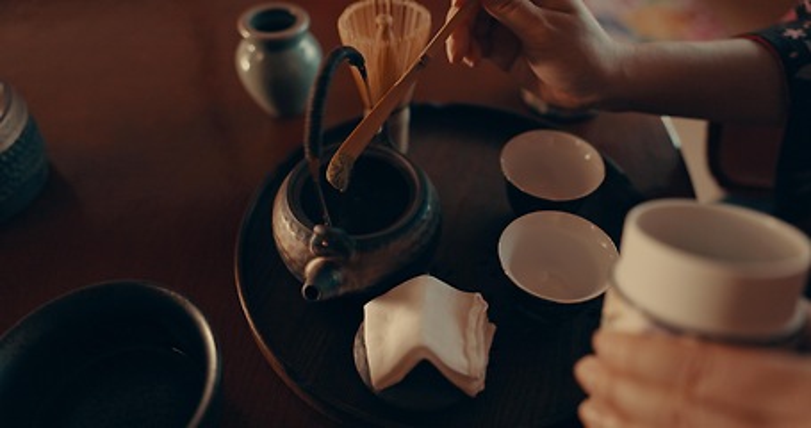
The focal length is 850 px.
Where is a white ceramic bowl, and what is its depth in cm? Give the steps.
Pixel: (557, 259)
Opposite edges: (499, 248), (610, 268)
Span in the image = sqrt((610 - 499)^2 + (268 - 248)^2) = 113 px
Physical span ≈ 7.6 cm
Depth = focal length * physical span / span in the image = 850 * 7.6 / 113 = 57.2 cm
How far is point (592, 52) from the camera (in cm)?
62.0
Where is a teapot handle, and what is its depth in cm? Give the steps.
Pixel: (319, 113)
Opposite edges: (325, 222), (339, 47)
Span in the image = sqrt((339 - 325)^2 + (222 - 47)^2) = 176 px
Physical span ≈ 9.9 cm
Depth = focal length * physical span / span in the image = 850 * 9.9 / 176 = 47.8 cm
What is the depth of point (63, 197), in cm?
61.2
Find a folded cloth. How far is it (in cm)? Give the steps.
Pixel: (428, 334)
Opposite edges: (364, 327), (491, 339)
Span in the image = sqrt((491 - 364)^2 + (339 - 327)^2) = 128 px
Physical span ≈ 7.2 cm
Depth = focal length * physical span / span in the image = 850 * 7.2 / 128 = 47.8 cm
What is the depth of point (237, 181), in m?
0.63
